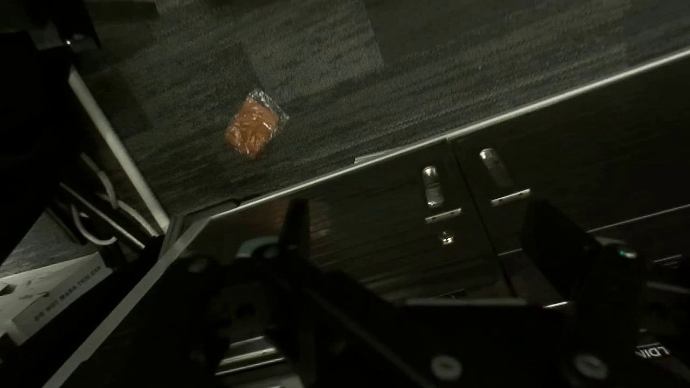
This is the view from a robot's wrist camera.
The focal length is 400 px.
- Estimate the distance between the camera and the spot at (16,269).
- 50 in.
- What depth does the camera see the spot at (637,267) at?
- 4 in.
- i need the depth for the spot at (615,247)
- 5 in.
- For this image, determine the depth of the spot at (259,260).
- 4 in.
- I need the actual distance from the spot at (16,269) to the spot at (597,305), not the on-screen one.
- 65 in.
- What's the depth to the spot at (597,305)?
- 3 in.
